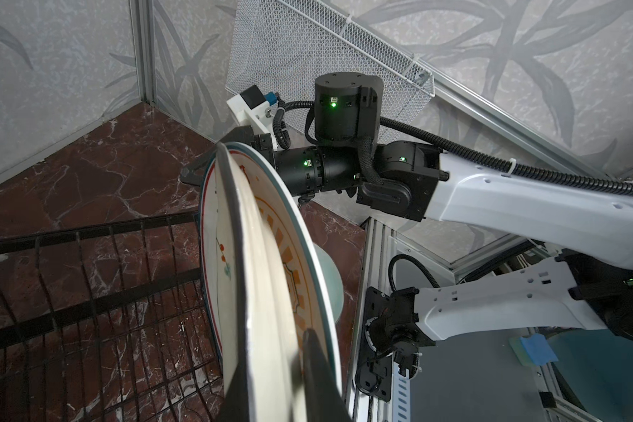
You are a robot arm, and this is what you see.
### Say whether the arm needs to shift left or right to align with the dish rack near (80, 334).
Left

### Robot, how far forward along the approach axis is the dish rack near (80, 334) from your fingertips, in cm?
17.2cm

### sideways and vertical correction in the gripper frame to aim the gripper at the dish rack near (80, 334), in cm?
30.4cm left, 22.9cm down

